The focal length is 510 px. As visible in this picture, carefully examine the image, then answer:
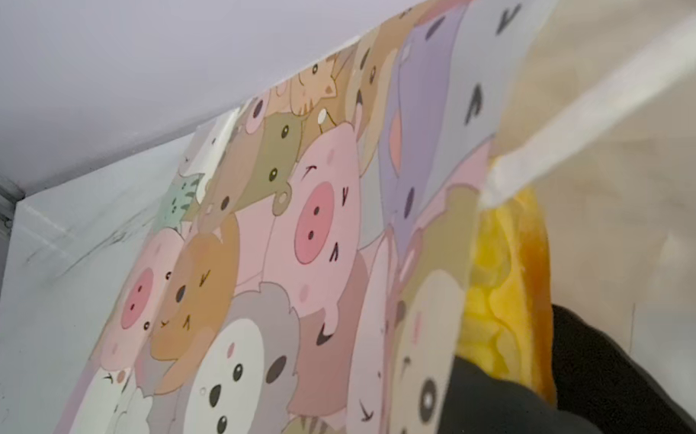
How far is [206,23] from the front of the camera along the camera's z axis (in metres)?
0.471

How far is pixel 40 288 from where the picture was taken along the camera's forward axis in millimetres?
471

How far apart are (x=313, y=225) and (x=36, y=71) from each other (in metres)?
0.415

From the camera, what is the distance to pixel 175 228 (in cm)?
27.0

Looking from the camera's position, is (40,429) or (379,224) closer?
(379,224)

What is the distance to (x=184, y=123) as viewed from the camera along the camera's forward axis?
0.540m

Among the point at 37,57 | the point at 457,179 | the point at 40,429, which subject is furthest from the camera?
the point at 37,57

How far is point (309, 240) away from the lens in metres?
0.178

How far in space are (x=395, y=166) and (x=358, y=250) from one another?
39 mm

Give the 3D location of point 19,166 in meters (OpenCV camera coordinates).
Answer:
(-0.328, -0.045, 0.554)

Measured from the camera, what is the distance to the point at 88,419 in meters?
0.257

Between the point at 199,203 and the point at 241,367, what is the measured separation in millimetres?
102

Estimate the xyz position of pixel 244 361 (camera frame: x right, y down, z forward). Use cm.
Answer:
(-3.7, 4.9, 18.5)

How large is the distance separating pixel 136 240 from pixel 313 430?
36.4 cm

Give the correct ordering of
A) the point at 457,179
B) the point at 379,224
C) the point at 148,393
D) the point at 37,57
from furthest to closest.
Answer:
the point at 37,57 > the point at 148,393 > the point at 379,224 > the point at 457,179

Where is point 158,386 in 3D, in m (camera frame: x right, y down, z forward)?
(-0.078, 0.067, 0.218)

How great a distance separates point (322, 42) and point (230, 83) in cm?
9.6

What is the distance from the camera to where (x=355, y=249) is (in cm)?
15.4

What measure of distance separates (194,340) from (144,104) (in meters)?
0.363

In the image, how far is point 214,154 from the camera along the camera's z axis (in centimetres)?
27.4

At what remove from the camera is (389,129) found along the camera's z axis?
130 millimetres

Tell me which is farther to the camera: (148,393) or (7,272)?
(7,272)
